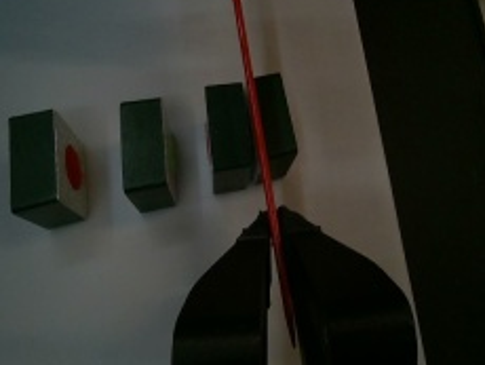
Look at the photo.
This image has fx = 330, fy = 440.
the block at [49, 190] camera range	147 millimeters.
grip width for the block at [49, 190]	35 millimeters.
